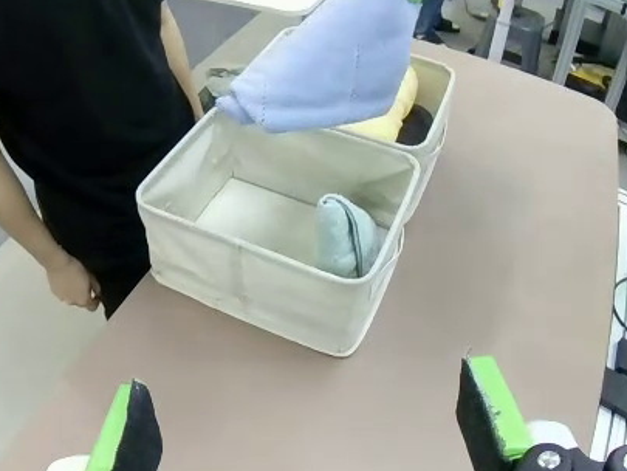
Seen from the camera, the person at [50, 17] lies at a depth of 0.568m.
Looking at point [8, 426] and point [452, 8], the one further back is point [452, 8].
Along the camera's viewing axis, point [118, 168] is 0.797m out.
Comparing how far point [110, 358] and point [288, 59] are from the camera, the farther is point [110, 358].
